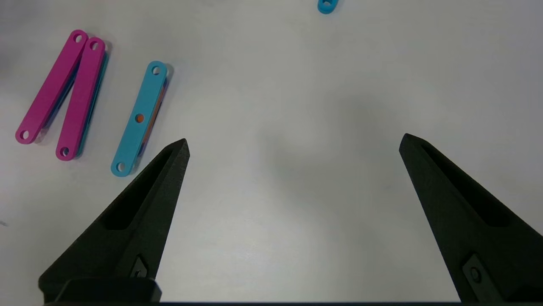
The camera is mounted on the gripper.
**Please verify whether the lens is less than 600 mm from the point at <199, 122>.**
yes

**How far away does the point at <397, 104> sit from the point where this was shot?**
262 mm

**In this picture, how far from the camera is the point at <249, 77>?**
276 mm

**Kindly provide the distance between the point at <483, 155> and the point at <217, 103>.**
255 mm

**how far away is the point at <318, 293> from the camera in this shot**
245 mm

